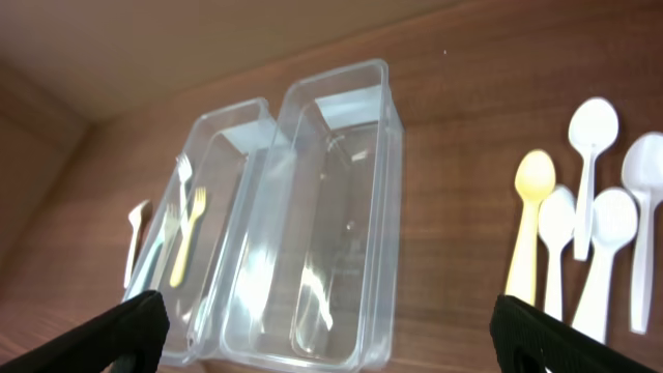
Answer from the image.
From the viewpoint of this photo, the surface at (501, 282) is 29.6 cm away.
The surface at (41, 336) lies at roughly 54.4 cm from the camera.
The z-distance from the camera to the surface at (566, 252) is 28.6 cm.
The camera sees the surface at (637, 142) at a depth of 29.0 cm.
